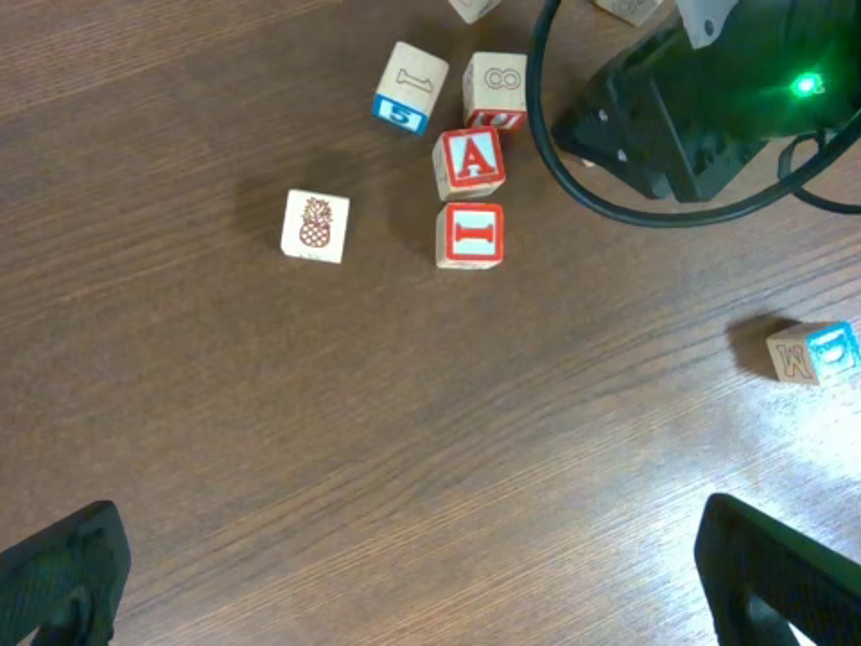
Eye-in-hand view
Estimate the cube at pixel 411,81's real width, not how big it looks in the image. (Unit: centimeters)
3.0 centimeters
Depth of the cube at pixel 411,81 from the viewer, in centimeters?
29.8 centimeters
